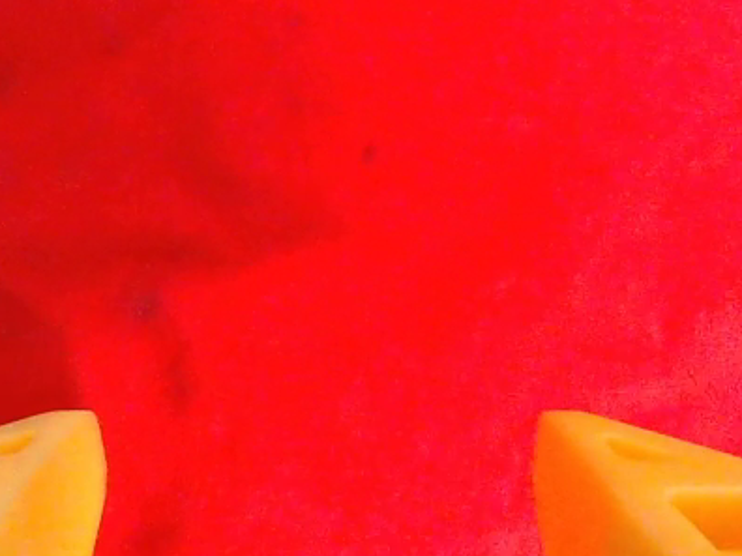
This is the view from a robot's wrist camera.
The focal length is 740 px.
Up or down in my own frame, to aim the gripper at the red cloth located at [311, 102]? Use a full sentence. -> For pointing at the red cloth located at [311, 102], the required vertical shift in the gripper frame is up.
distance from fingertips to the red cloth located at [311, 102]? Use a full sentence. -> Measured at the fingertips, my distance to the red cloth located at [311, 102] is 49 mm.
